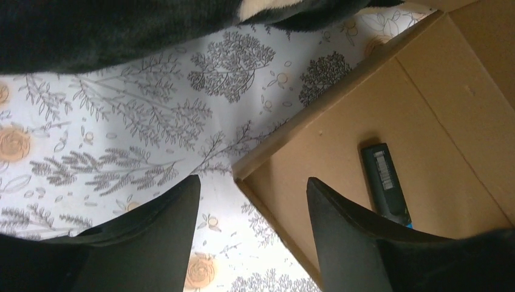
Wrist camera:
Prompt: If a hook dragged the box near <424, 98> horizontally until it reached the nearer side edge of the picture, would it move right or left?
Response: right

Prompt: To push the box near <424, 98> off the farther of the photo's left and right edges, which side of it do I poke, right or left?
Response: right

